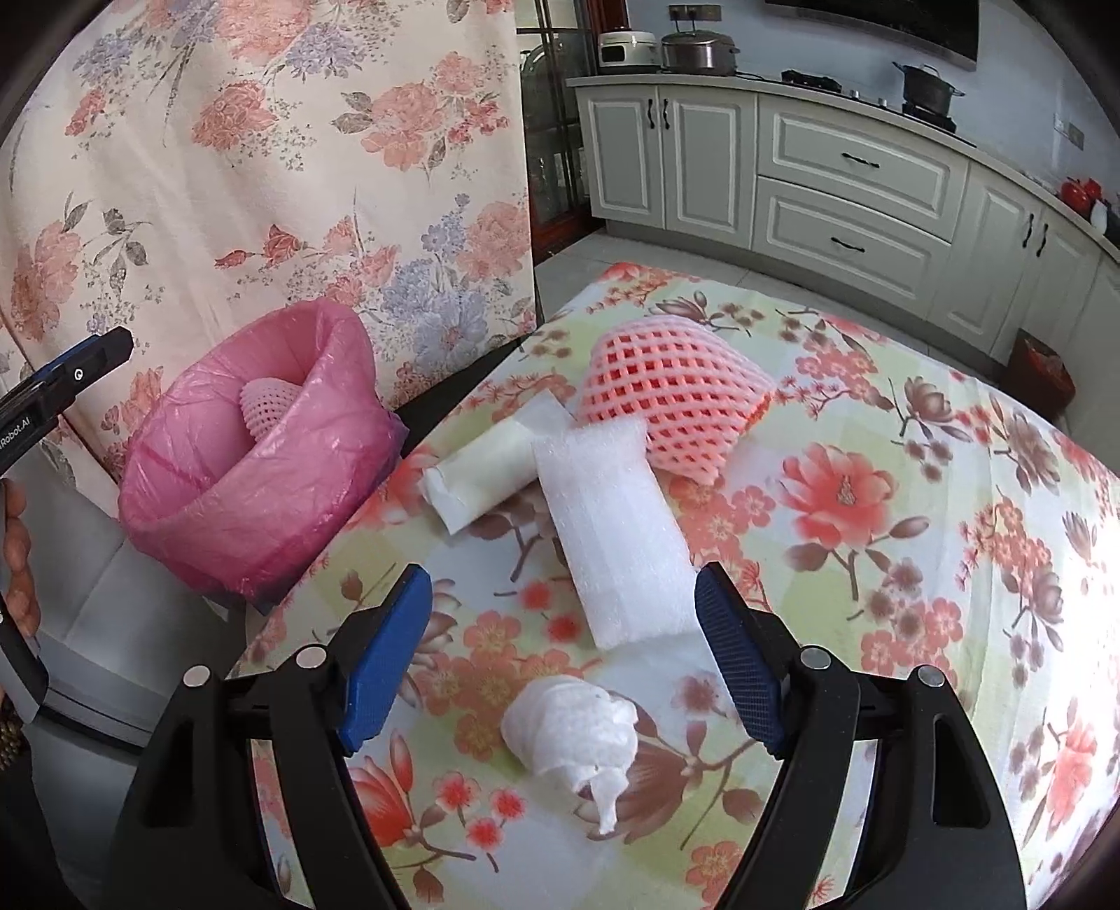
Ignore everything else; how wide is the rolled white paper, in centimetres?
3.9 cm

In this image, which is closer: the white foam sheet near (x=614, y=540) or the rolled white paper?
The white foam sheet

Say how far the pink liner near (x=232, y=505) is from the floral table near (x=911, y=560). Measure in centimetres.
38.2 cm

How much length does the rolled white paper have, in centimetres?
9.1 cm

Ranking the pink liner and the crumpled white tissue by distance from the camera, which comes out farther?
The pink liner

